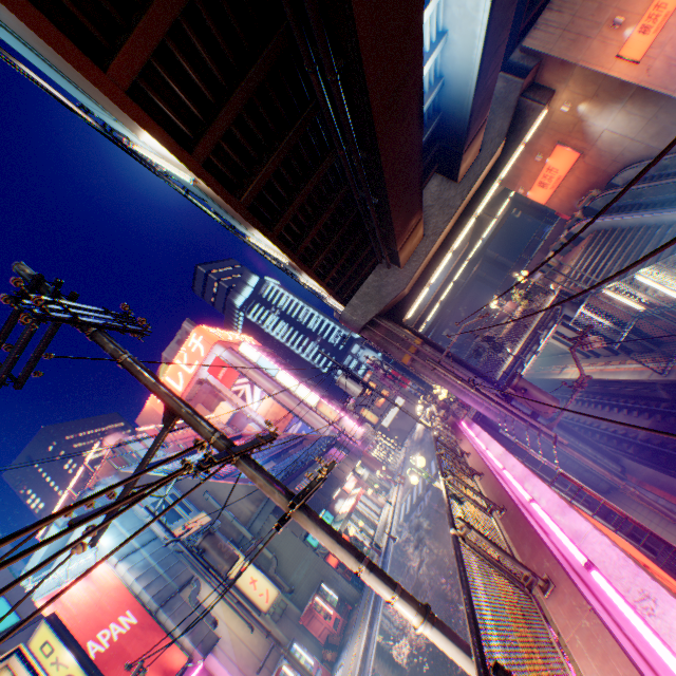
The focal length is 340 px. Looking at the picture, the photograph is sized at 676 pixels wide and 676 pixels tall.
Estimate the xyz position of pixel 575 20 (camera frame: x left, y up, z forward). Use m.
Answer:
(-12.13, 16.24, 17.30)

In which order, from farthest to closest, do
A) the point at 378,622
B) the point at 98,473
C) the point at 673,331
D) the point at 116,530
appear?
the point at 98,473
the point at 673,331
the point at 116,530
the point at 378,622

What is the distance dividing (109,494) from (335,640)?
1655cm

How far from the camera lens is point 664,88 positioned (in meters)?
16.0

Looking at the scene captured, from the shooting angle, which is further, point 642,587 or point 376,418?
point 376,418

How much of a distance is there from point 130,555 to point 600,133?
3216cm

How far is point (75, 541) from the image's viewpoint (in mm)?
2539

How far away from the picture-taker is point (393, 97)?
313 inches

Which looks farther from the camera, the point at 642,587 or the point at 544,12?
the point at 544,12

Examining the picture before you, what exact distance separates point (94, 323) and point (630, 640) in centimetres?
742

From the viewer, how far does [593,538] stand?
5.29 metres

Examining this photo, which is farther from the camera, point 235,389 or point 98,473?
point 235,389

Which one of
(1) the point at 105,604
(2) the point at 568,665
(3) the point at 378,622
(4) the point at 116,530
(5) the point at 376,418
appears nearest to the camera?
(2) the point at 568,665

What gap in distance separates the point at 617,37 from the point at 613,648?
25.1 m

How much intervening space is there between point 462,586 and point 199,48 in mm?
8273

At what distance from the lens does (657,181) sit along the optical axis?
17.6m

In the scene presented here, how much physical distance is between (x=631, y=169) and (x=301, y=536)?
2877cm

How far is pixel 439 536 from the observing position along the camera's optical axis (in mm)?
13234

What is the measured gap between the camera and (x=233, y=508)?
67.8 ft

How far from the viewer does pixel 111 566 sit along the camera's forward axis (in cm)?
1357

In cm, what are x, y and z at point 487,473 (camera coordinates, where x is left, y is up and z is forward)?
(-388, -353, 878)

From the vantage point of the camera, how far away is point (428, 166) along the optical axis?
57.6 feet

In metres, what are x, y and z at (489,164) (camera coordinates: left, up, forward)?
(-8.18, 9.38, 18.25)
